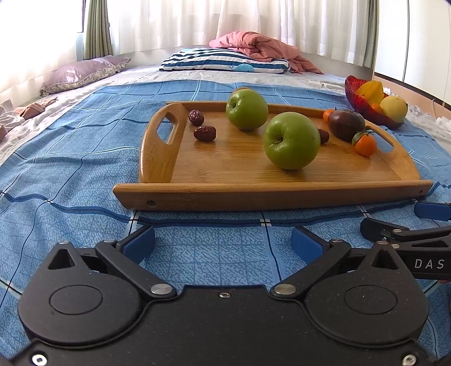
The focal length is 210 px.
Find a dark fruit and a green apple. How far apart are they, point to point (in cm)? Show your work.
Dark fruit: at (345, 124), depth ≈ 28.1 cm
Green apple: at (292, 139), depth ≈ 18.9 cm
Offset in the image plane ≈ 13.3 cm
Depth offset = 28.1 − 18.9 = 9.2 cm
Straight-line distance = √(offset in the image plane² + depth offset²) = √(13.3² + 9.2²) = 16.2 cm
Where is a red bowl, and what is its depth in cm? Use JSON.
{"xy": [360, 105], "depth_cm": 45.1}
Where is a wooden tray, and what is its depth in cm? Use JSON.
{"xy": [229, 173], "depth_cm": 21.2}
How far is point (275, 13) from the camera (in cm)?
123.9
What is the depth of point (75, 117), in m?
0.37
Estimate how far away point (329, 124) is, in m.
0.30
